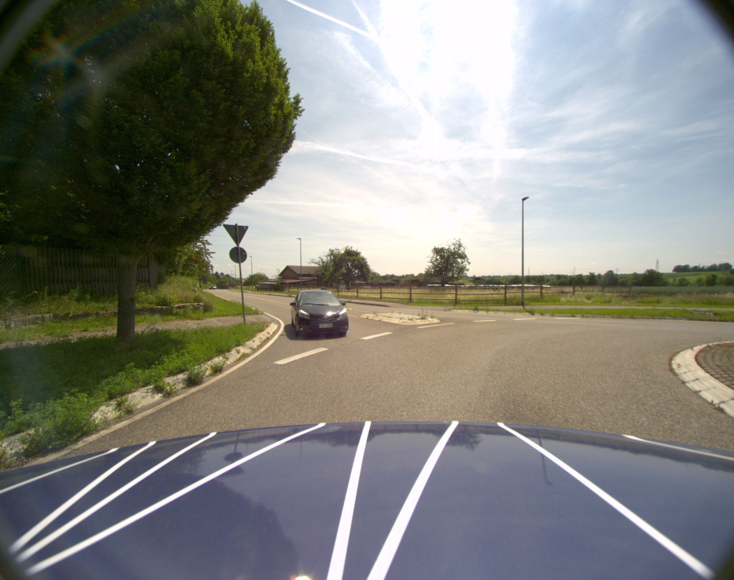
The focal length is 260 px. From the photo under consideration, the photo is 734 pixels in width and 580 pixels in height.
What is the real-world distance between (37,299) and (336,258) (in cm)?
3639

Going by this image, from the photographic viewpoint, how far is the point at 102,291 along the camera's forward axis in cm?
1175

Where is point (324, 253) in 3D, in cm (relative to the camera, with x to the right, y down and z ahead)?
(-928, -835, 5505)

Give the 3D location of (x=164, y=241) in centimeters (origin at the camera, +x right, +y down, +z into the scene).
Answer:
(-479, -121, 606)

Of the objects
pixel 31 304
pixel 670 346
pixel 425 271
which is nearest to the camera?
pixel 670 346

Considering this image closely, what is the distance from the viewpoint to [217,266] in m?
31.0

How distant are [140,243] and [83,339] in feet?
18.0

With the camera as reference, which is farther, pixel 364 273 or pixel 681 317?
pixel 364 273

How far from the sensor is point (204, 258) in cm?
2853

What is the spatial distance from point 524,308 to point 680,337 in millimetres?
9085

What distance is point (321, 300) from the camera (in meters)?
9.38

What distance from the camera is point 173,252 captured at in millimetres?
6641

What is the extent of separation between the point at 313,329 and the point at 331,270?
4399 centimetres

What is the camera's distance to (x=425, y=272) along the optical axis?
132 feet

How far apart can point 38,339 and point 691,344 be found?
20.5 meters

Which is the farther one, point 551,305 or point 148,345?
point 551,305

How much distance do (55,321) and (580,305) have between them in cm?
2948

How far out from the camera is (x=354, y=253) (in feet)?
151

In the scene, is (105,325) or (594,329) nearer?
(105,325)

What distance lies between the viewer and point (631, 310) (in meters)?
16.7

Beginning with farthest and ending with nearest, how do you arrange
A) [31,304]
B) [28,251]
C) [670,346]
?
[28,251]
[31,304]
[670,346]

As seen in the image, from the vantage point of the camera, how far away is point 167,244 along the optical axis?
643 cm

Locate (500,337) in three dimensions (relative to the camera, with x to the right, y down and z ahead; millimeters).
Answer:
(4644, 1560, 9068)
